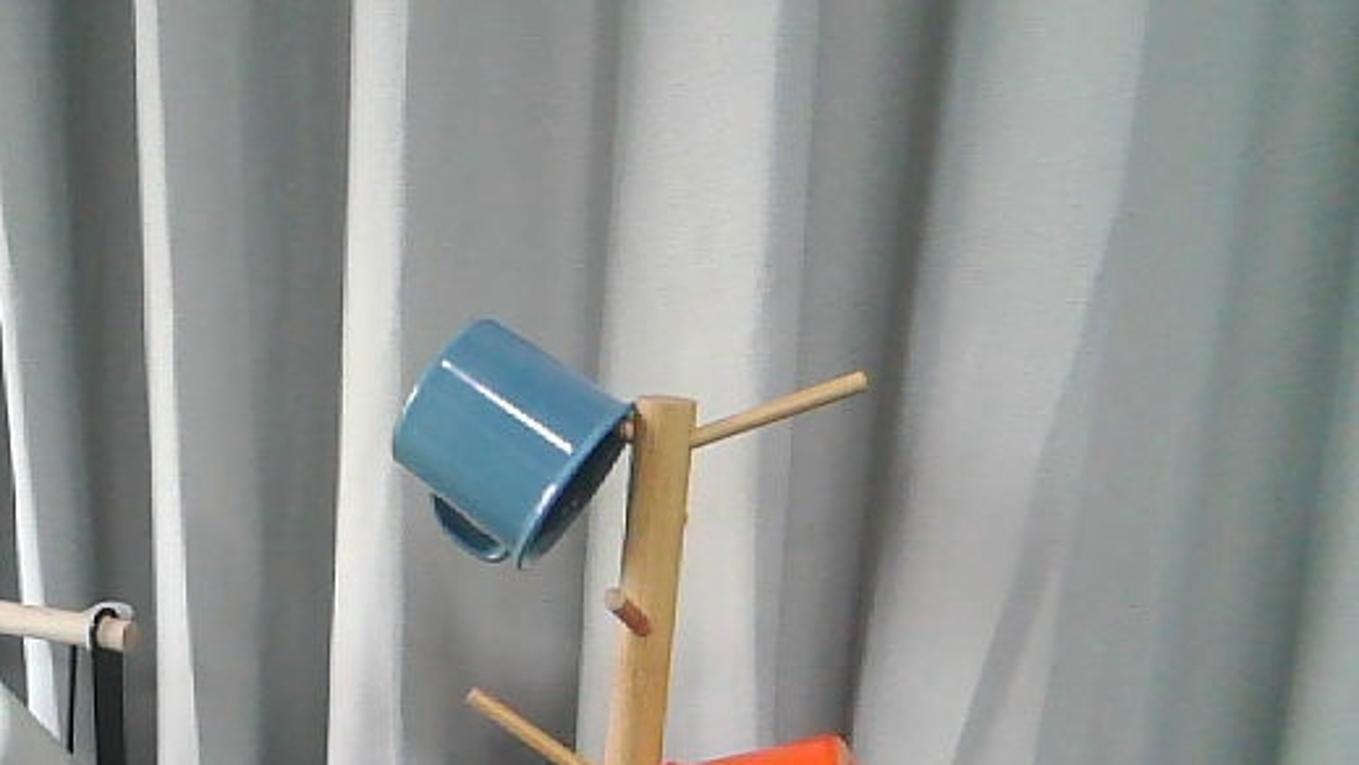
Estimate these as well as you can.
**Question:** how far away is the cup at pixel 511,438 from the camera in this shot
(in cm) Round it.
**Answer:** 46 centimetres

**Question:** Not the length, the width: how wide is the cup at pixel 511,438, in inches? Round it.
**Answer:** 3 inches

